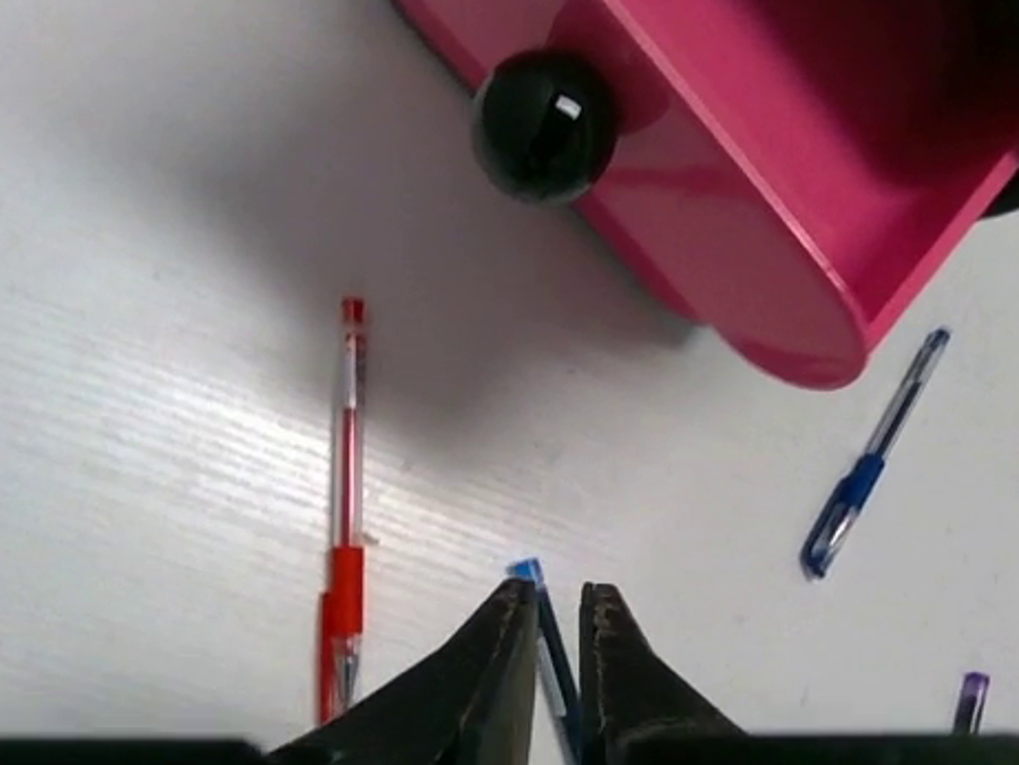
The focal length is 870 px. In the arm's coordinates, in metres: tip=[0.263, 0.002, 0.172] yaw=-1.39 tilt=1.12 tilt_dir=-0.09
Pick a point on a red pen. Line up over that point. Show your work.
Red pen: pixel (343, 600)
Spot straight below the gripper: (346, 622)
Error right in the picture ≈ -0.002 m
Error up in the picture ≈ 0.006 m
Picture right, in the arm's axes = (cos(yaw), sin(yaw)) = (cos(-1.39), sin(-1.39)) = (0.180, -0.984)
Picture up, in the arm's axes = (-sin(yaw), cos(yaw)) = (0.984, 0.180)
Move = error right × picture right + error up × picture up = -0.002 × (0.180, -0.984) + 0.006 × (0.984, 0.180) = (0.006, 0.003) m
Target = tip + move = (0.263, 0.002) + (0.006, 0.003) = (0.269, 0.005) m
Length of the move = √(0.006² + 0.003²) = 0.007 m
Already lined up (within 0.02 m)? 0.007 < 0.02, so yes
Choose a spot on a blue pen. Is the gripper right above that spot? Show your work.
Blue pen: pixel (843, 507)
Spot straight below the gripper: (346, 622)
Error right in the picture ≈ 0.215 m
Error up in the picture ≈ 0.054 m
Picture right, in the arm's axes = (cos(yaw), sin(yaw)) = (cos(-1.39), sin(-1.39)) = (0.180, -0.984)
Picture up, in the arm's axes = (-sin(yaw), cos(yaw)) = (0.984, 0.180)
Move = error right × picture right + error up × picture up = 0.215 × (0.180, -0.984) + 0.054 × (0.984, 0.180) = (0.092, -0.202) m
Target = tip + move = (0.263, 0.002) + (0.092, -0.202) = (0.355, -0.200) m
Length of the move = √(0.092² + (-0.202)²) = 0.222 m
Lined up (within 0.02 m)? 0.222 ≥ 0.02, so no
